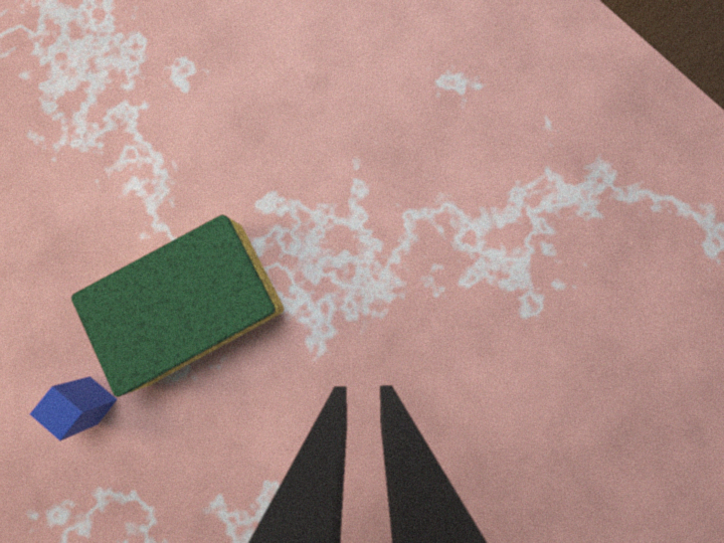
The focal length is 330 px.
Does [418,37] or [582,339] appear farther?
[418,37]

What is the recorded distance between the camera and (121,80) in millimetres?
240

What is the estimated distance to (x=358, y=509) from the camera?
20.6 centimetres

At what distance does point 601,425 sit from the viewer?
0.208 m

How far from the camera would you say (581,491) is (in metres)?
0.204

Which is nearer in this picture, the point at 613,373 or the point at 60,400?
the point at 60,400

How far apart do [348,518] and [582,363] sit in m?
0.179

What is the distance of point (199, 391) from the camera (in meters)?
0.216

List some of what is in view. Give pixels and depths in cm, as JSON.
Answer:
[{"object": "sponge", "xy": [176, 305], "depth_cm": 19.5}, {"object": "block", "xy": [72, 407], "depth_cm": 19.0}]

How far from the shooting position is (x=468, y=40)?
236mm

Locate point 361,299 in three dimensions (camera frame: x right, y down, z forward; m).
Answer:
(0.000, 0.018, 0.220)

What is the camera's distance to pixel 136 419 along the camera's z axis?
21.5 cm

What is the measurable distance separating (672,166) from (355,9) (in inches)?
9.75

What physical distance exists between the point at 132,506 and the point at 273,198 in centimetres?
21.9

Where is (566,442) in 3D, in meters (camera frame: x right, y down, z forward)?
(0.129, 0.108, 0.207)

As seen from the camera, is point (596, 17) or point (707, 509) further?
point (596, 17)

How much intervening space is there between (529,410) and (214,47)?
0.333 metres

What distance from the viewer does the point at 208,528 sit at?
8.17 inches
